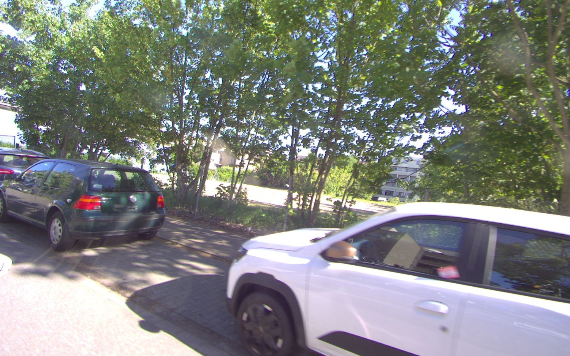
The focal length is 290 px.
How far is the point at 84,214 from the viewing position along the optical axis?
175 inches

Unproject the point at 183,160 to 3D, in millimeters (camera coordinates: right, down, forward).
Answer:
(-3634, -878, 10314)

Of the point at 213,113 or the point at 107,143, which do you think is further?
the point at 107,143

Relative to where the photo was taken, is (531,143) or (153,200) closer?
(153,200)

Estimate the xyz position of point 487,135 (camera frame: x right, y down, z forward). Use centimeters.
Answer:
(421, -102, 612)

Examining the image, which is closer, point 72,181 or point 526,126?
point 72,181

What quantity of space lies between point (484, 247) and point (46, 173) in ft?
21.6

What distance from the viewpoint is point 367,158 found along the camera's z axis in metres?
8.02

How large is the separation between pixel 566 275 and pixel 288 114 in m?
5.19

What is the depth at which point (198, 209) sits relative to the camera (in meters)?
8.64

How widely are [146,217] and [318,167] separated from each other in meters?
5.64

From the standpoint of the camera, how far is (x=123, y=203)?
16.0 ft

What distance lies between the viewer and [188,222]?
26.3 feet

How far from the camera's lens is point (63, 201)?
4584mm

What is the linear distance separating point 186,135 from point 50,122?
26.4ft

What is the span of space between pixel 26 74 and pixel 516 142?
20.0 m

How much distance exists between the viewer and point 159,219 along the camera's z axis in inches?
217

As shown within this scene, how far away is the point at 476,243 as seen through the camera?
6.06 ft

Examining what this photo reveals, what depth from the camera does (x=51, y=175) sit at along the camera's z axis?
5.15 m

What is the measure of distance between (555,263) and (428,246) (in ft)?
3.20

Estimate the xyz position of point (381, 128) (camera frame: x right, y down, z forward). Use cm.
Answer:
(244, -142, 755)

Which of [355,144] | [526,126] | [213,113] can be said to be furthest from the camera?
[355,144]

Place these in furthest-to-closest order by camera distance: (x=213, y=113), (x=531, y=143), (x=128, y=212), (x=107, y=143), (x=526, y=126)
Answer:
1. (x=107, y=143)
2. (x=213, y=113)
3. (x=531, y=143)
4. (x=526, y=126)
5. (x=128, y=212)
